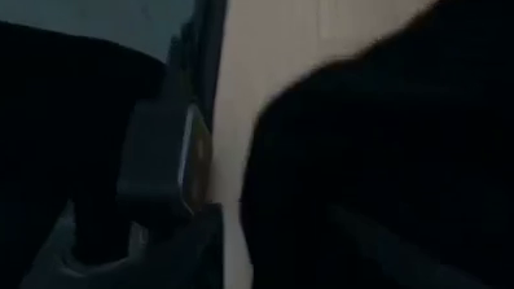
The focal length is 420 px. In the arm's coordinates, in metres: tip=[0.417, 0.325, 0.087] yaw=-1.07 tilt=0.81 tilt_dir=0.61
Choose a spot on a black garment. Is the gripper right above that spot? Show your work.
Black garment: at (458, 139)
Spot straight below the gripper: (280, 272)
Offset right in the picture ≈ 0.091 m
Offset up in the picture ≈ 0.064 m
Picture right, in the arm's axes = (cos(yaw), sin(yaw)) = (cos(-1.07), sin(-1.07)) = (0.480, -0.877)
Picture up, in the arm's axes = (-sin(yaw), cos(yaw)) = (0.877, 0.480)
Move = offset right × picture right + offset up × picture up = 0.091 × (0.480, -0.877) + 0.064 × (0.877, 0.480) = (0.100, -0.049) m
Goal = tip + move = (0.417, 0.325) + (0.100, -0.049) = (0.517, 0.276) m
Distance to move = √(0.100² + (-0.049)²) = 0.111 m
Lined up (within 0.02 m)? 0.111 ≥ 0.02, so no
